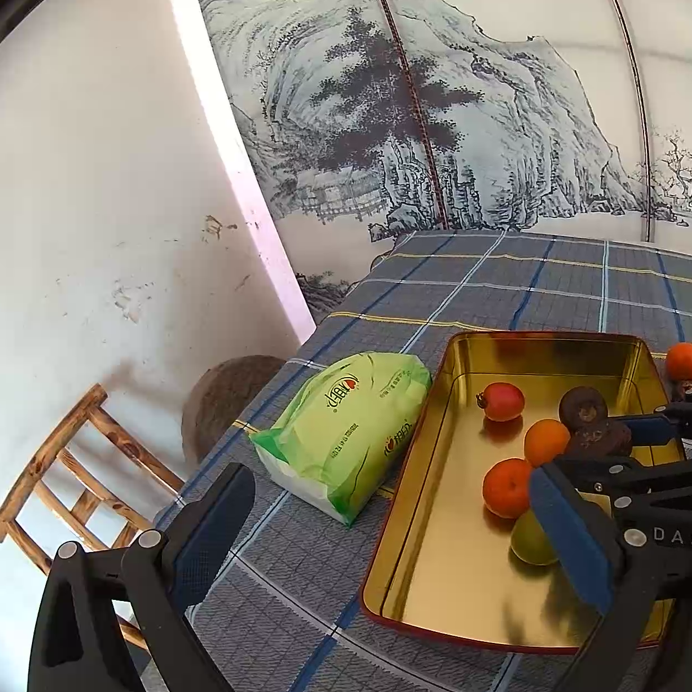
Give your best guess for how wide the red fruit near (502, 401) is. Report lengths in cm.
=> 3.4 cm
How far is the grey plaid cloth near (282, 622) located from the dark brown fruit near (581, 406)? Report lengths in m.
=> 0.263 m
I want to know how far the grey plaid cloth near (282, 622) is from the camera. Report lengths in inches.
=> 6.8 in
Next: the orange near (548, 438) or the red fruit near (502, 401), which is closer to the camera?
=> the orange
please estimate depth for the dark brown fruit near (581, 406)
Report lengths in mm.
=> 224 mm
